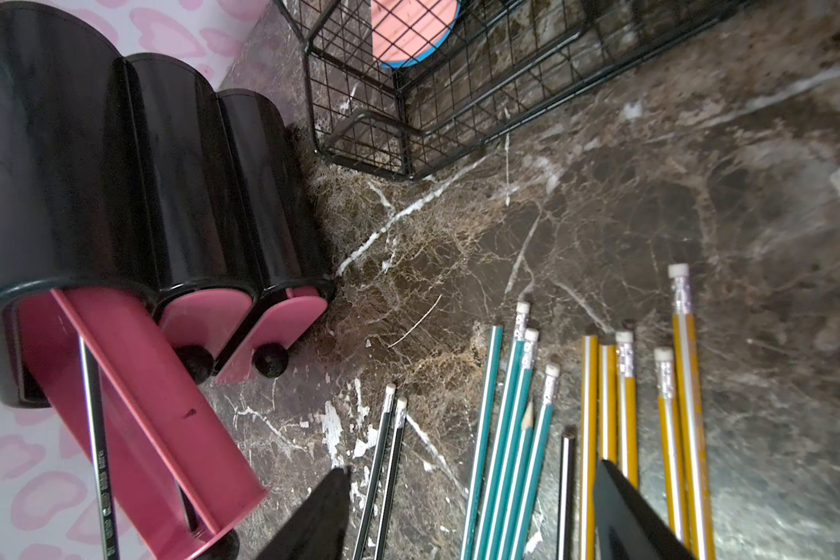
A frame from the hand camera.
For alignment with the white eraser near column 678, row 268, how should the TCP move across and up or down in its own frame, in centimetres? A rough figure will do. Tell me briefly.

Shift 9 cm to the right and 4 cm up.

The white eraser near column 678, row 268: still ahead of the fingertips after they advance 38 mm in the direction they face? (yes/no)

yes

